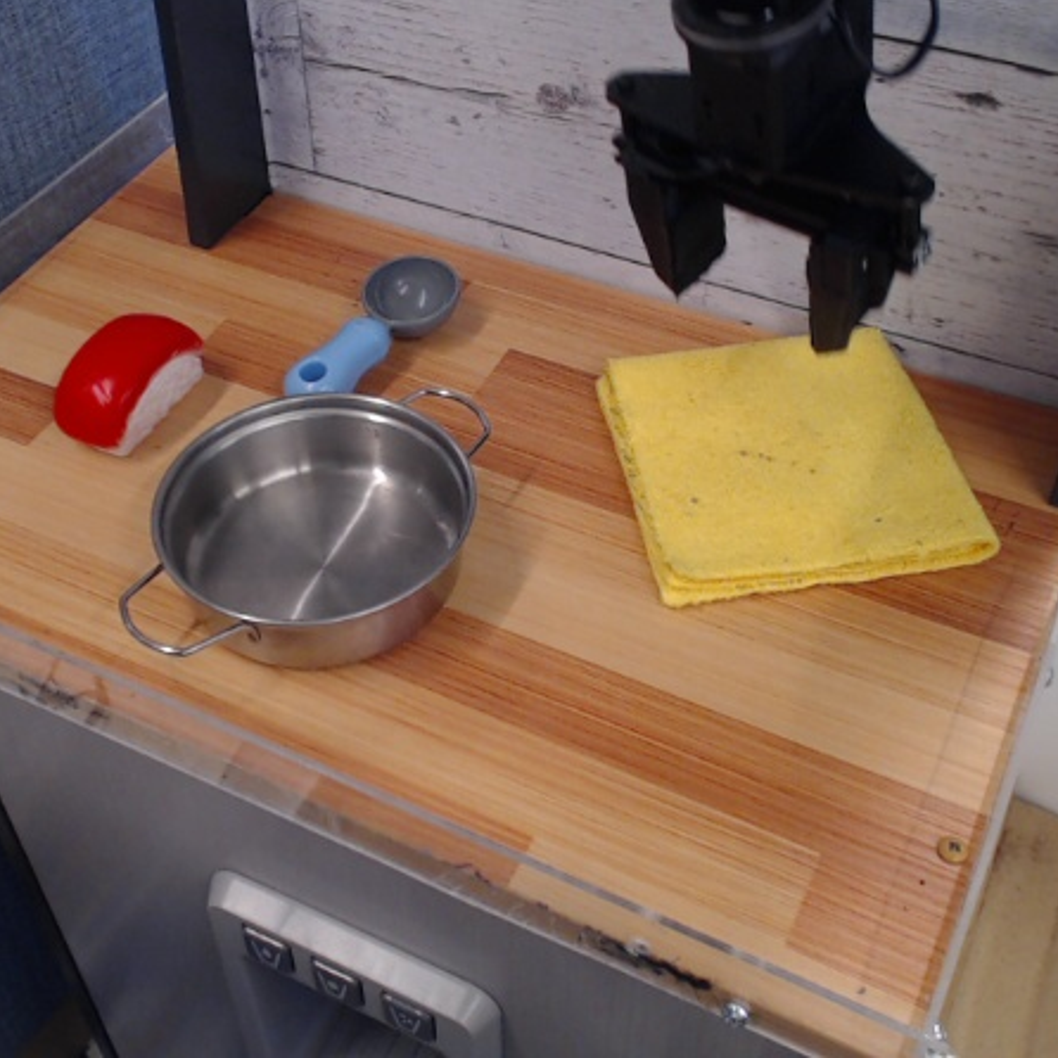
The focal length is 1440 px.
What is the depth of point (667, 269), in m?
0.450
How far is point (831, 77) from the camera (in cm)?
38.1
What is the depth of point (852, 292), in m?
0.395
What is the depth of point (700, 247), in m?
0.454
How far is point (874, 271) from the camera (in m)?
0.396
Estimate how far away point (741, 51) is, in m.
0.350
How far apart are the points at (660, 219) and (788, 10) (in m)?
0.093
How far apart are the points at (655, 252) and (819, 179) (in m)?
0.076
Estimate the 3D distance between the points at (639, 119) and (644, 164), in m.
0.017
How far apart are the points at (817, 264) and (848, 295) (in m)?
0.012
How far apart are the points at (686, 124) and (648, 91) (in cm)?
1.9
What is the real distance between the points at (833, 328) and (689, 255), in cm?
5.8
